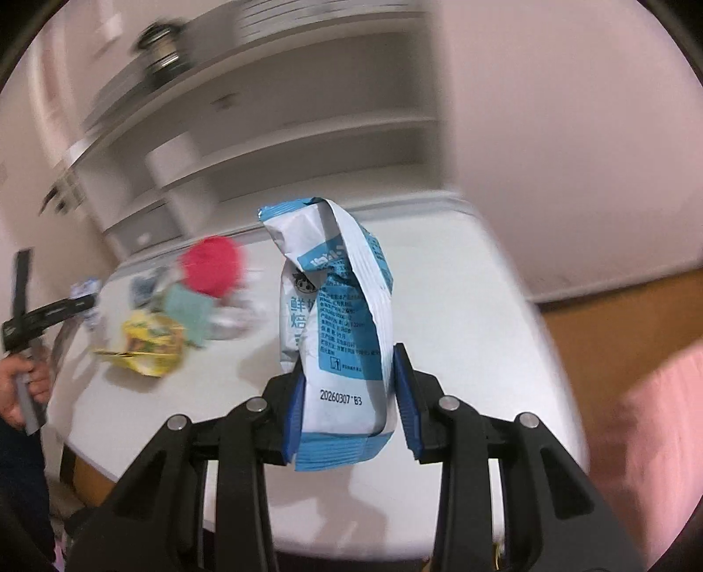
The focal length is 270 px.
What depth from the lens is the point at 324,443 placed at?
9.1 centimetres

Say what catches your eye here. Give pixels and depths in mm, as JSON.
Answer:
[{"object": "blue-and-white snack bag", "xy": [338, 308], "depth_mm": 118}]

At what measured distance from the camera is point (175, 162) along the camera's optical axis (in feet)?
1.298

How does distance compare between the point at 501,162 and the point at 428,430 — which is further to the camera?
the point at 501,162

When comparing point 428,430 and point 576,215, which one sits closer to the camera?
point 428,430

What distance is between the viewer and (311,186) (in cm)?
49.4

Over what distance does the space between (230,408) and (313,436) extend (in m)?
0.161

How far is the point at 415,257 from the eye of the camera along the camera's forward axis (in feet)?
0.985

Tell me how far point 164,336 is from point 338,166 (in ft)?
1.435

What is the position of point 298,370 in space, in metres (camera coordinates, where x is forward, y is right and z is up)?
(0.097, -0.020, -0.030)

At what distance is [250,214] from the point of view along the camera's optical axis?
0.461 meters

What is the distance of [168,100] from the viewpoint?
346mm

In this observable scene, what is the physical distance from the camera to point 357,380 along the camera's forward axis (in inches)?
4.08

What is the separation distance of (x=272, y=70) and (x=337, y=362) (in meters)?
0.514

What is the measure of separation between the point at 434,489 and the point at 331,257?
0.540 ft

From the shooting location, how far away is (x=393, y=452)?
6.50 inches

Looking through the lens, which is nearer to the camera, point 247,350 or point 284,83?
point 247,350

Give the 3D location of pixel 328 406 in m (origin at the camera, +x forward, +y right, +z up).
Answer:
(0.095, -0.009, -0.044)
